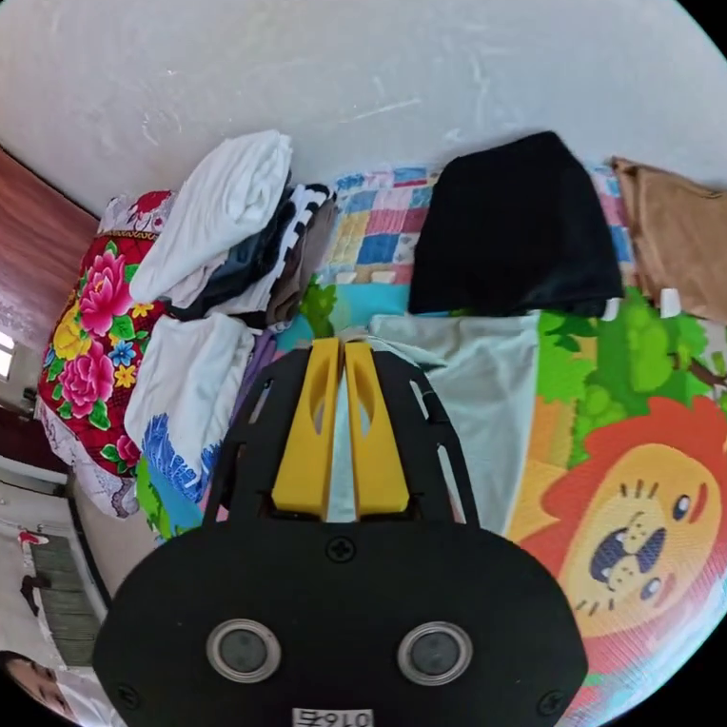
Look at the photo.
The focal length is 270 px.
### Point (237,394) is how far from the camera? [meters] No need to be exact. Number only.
0.51

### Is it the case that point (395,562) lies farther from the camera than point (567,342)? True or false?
False.

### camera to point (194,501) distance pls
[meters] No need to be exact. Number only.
0.42

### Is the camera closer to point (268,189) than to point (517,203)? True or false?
False.

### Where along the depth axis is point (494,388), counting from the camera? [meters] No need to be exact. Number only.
0.36

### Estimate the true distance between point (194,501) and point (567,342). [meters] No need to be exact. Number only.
0.70

